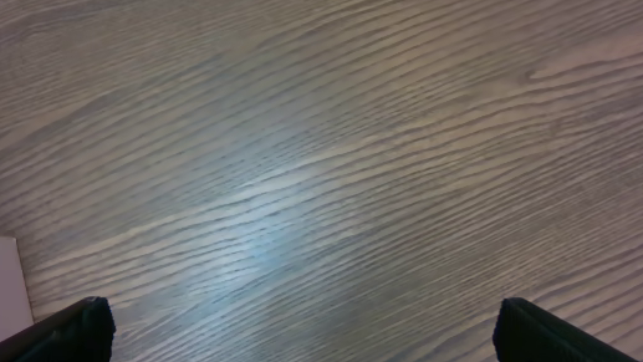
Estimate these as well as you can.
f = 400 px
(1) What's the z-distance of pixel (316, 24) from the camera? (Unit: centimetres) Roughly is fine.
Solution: approx. 36 centimetres
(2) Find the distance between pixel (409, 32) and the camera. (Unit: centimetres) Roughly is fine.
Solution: approx. 37 centimetres
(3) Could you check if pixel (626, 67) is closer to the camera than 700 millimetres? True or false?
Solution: true
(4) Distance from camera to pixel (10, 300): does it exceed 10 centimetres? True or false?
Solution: true
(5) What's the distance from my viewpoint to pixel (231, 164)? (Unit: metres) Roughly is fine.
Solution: approx. 0.33 metres
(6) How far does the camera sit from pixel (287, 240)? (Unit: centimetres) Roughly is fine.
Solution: approx. 32 centimetres
